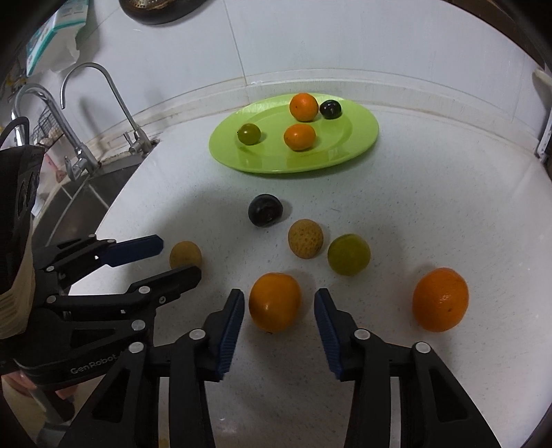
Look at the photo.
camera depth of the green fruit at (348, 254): 13 cm
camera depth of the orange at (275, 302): 11 cm
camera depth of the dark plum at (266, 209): 16 cm
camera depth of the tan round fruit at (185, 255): 15 cm
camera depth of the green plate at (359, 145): 20 cm
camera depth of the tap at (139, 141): 33 cm
